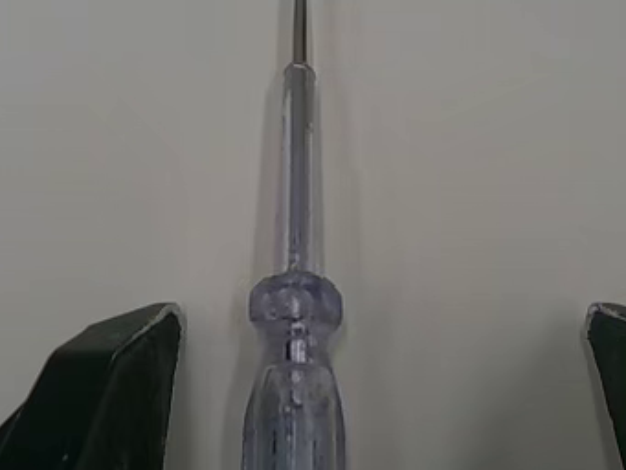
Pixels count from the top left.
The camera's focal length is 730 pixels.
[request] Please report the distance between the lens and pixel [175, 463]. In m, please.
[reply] approximately 0.096 m
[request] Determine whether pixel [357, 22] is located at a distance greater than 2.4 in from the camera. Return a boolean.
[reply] true
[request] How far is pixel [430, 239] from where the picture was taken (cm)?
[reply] approximately 11.2 cm
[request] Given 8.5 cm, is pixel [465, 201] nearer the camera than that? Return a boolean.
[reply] false
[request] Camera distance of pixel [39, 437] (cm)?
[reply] approximately 6.6 cm
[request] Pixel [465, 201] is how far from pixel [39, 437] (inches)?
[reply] approximately 2.9 in
